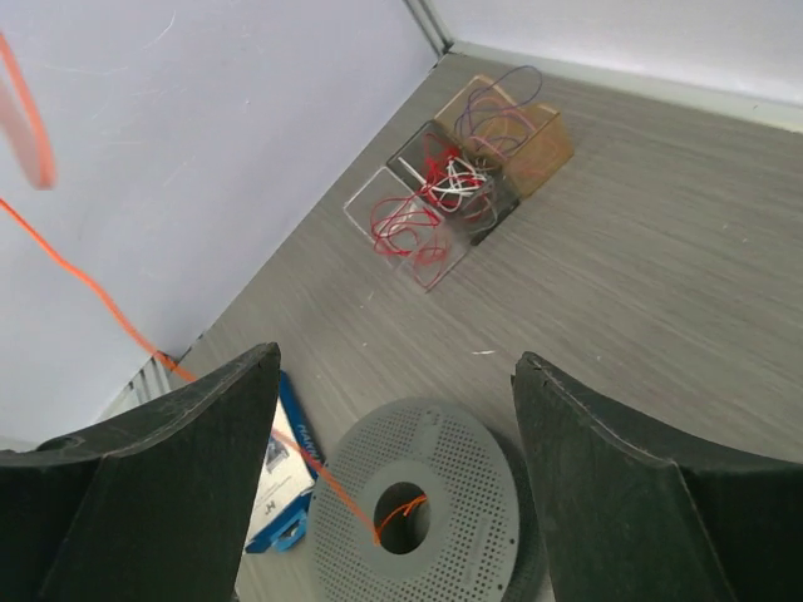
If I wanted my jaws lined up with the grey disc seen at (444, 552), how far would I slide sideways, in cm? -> right by 3 centimetres
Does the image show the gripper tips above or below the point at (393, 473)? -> above
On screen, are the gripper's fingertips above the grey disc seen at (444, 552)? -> yes
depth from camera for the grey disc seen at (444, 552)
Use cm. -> around 36 centimetres
